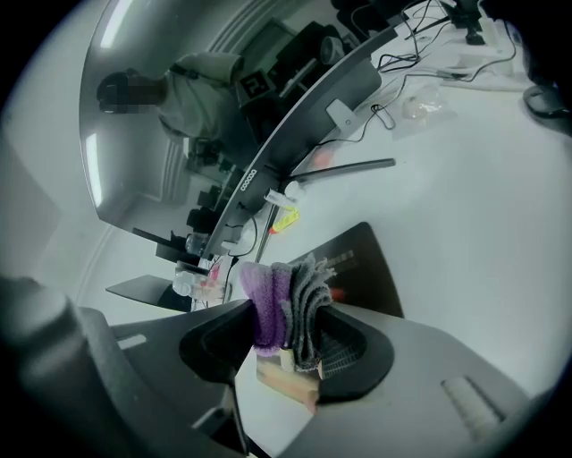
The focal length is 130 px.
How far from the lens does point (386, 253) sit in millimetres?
109

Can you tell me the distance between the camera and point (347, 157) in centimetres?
19.2

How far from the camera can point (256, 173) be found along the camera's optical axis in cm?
19.5

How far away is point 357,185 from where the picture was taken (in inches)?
6.38

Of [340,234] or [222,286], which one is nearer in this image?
[340,234]

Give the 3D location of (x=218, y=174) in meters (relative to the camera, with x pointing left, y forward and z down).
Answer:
(0.107, 0.190, -0.089)

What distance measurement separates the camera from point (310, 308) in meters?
0.08

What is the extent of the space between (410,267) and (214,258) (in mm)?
866

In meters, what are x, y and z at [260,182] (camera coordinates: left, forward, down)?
(0.056, 0.278, -0.105)

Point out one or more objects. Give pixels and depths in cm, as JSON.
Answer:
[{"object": "cloth", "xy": [284, 302], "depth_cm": 7.9}]

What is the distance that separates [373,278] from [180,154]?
286mm

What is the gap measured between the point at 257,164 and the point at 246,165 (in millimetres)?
19

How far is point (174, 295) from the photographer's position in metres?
0.46

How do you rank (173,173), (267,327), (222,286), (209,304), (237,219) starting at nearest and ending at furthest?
1. (267,327)
2. (173,173)
3. (237,219)
4. (222,286)
5. (209,304)

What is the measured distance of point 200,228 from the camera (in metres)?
0.28

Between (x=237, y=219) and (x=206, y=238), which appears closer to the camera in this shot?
(x=206, y=238)

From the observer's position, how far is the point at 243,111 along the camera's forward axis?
5.06 inches

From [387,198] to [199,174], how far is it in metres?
0.26
